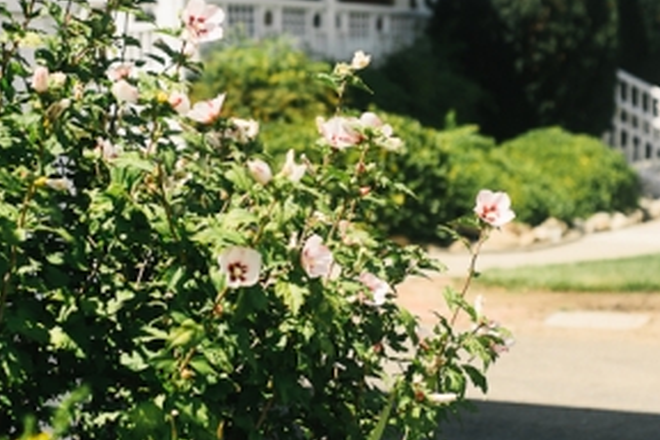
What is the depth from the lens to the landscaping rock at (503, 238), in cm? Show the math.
Opposite edges: (486, 240), (529, 232)
Actual size parallel to the image plane ≈ 41.8 cm
Apparent size = √((529 - 486)² + (240 - 232)²) = 44 px
Focal length ≈ 1560 px
Depth = focal length × actual size / apparent size = 1560 × 41.8 / 44 = 1482.0 cm
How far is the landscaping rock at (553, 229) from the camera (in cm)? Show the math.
Opposite edges: (532, 230), (569, 230)
Actual size parallel to the image plane ≈ 36.6 cm
Apparent size = 569 - 532 = 37 px
Depth = focal length × actual size / apparent size = 1560 × 36.6 / 37 = 1543.1 cm
